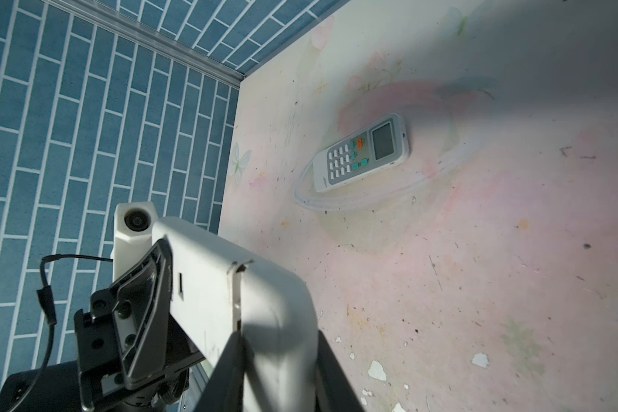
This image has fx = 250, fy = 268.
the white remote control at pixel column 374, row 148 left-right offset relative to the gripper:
12.1 centimeters to the right
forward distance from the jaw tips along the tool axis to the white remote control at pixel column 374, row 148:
22.3 centimeters
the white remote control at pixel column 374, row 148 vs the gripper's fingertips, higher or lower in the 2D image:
higher
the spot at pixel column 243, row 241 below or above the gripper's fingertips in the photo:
above
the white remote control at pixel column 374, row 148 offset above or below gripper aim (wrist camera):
0.8 centimeters up
